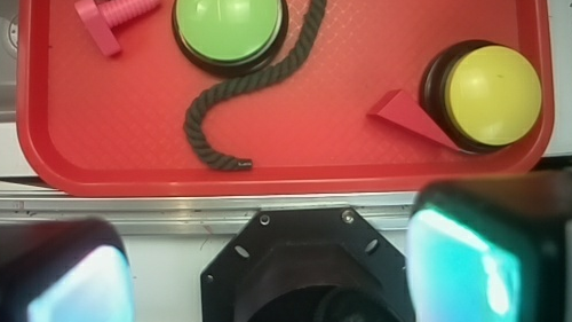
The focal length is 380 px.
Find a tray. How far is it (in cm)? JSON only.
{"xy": [100, 120], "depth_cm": 28.9}
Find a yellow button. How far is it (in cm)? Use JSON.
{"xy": [493, 84], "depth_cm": 25.6}
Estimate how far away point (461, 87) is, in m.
0.258
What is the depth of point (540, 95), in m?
0.264
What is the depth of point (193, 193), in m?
0.283
